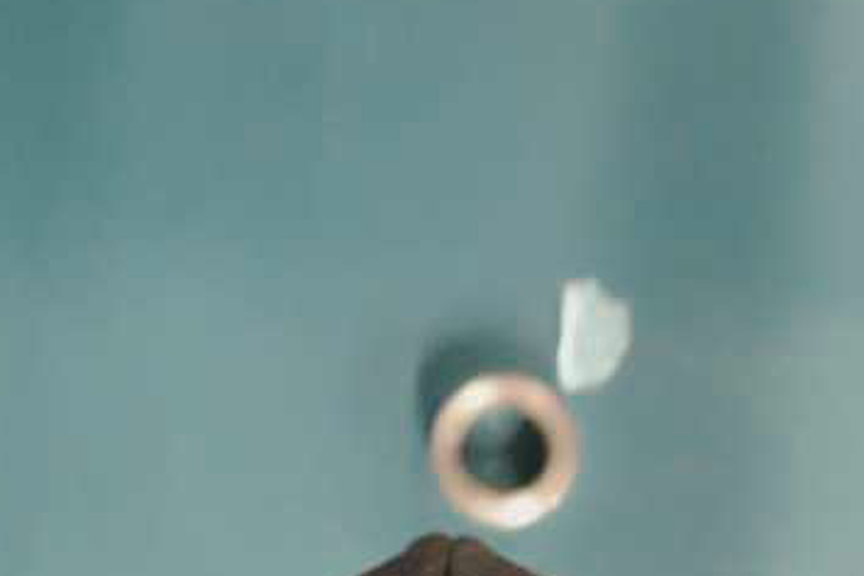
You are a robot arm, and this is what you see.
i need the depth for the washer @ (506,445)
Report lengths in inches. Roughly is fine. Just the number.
10
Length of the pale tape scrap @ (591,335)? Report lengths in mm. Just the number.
18
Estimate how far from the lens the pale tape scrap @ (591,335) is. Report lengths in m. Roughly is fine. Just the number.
0.26
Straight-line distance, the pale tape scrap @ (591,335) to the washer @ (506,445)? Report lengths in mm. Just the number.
23
